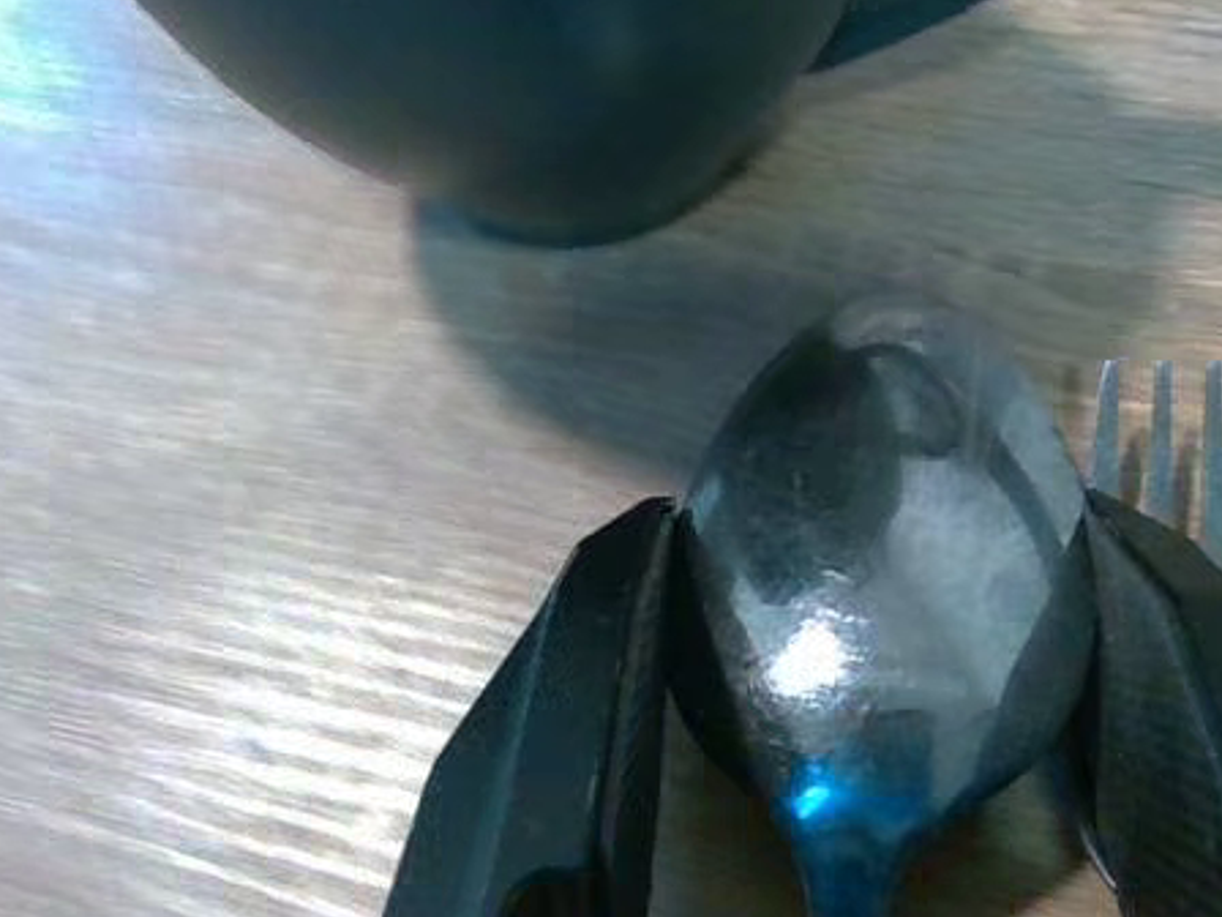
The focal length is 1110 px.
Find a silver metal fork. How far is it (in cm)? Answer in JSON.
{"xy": [1215, 481], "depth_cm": 11.6}
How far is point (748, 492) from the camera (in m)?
0.098
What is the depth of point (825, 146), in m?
0.145
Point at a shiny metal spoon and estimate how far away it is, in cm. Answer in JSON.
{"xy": [882, 571], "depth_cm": 9.0}
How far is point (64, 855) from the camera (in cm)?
10.6
